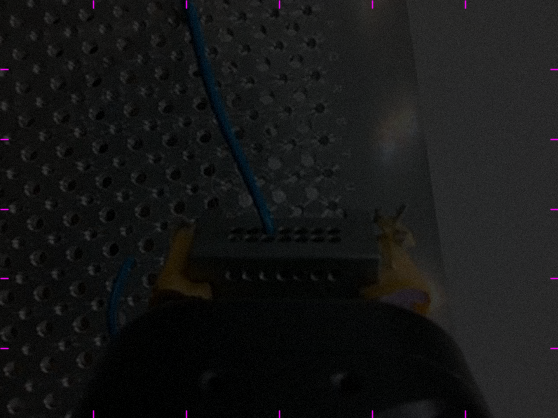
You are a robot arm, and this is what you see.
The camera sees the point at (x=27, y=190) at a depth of 0.303 metres.
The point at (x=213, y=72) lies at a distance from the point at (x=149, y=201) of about 0.086 metres.
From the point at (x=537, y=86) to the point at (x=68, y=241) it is 0.301 metres.
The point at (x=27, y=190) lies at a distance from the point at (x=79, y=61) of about 0.082 metres.
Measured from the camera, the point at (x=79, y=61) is 0.312 metres away.
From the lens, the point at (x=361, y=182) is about 0.314 metres away.
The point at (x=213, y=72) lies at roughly 0.315 metres from the camera.
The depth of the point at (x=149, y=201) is 0.306 metres.
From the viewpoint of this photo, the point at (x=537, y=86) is 0.330 metres away.
